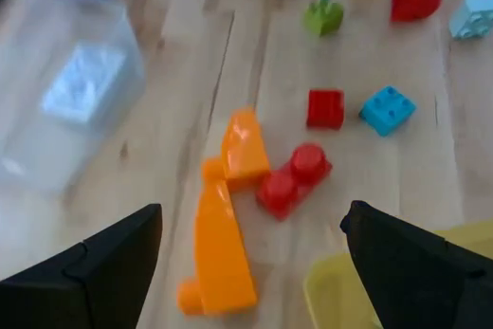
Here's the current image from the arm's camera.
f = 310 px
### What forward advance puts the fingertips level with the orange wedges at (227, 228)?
about 10.6 centimeters

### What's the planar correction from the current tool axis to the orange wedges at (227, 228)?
left 0.9 centimeters, down 7.3 centimeters

